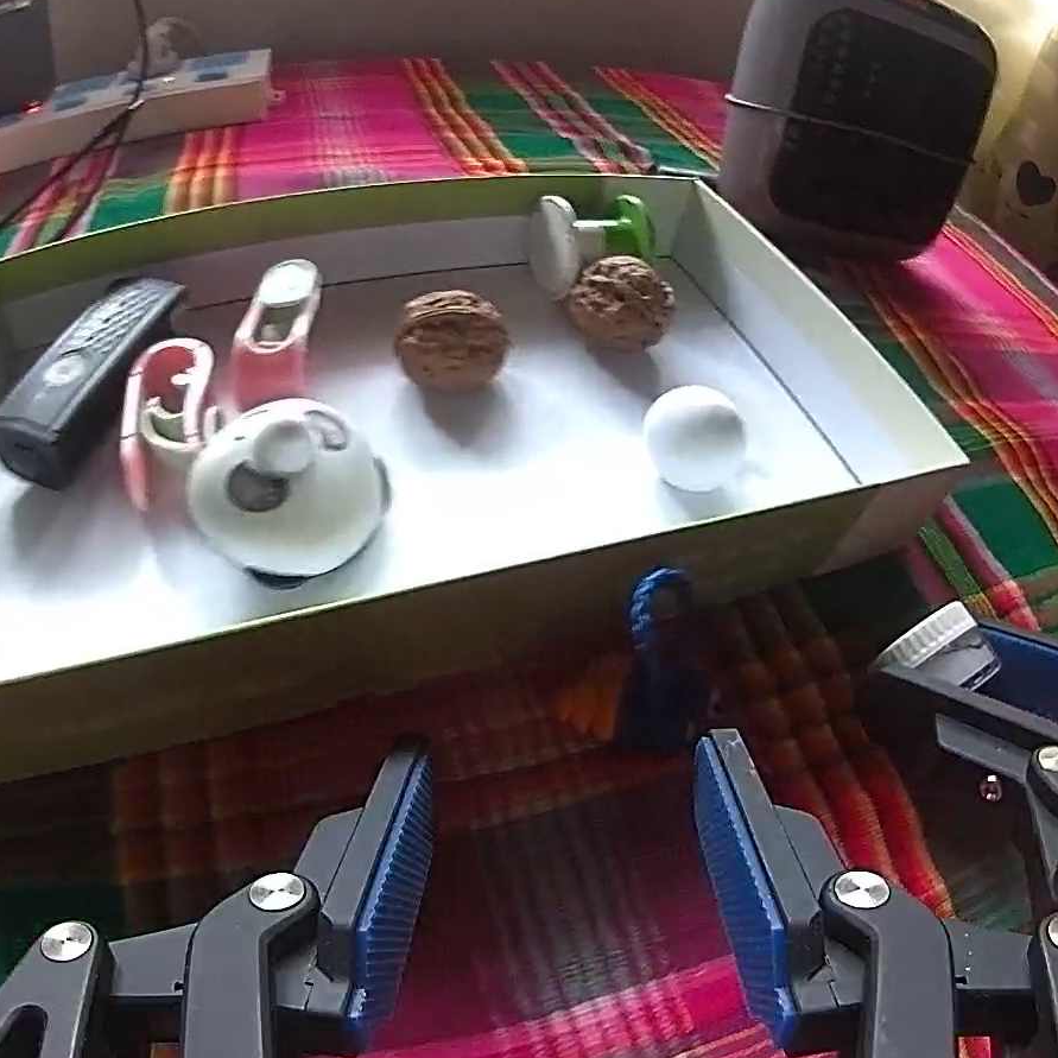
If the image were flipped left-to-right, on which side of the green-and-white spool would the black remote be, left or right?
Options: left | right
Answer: right
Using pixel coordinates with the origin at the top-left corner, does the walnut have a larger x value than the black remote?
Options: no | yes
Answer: yes
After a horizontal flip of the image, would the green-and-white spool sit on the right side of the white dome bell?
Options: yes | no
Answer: no
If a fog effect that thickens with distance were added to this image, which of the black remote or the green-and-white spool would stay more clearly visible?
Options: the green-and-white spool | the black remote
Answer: the black remote
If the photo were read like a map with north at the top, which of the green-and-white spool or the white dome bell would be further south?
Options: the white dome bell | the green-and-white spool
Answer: the white dome bell
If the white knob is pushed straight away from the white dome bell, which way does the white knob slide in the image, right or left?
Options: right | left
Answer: right
